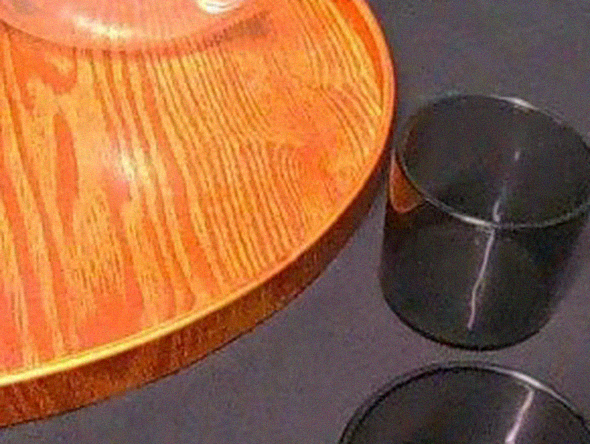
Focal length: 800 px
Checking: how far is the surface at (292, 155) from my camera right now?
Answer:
0.330 m
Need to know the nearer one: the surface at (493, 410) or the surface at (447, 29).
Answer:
the surface at (493, 410)
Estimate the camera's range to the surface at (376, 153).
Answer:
0.315 m
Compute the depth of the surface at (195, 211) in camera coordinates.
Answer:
0.306 m
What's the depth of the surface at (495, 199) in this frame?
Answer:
0.294 m
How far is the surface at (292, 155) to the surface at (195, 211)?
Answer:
0.048 m
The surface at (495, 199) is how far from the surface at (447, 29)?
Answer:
0.141 m
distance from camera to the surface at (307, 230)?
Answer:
0.299 m
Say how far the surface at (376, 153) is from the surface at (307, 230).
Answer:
0.043 m
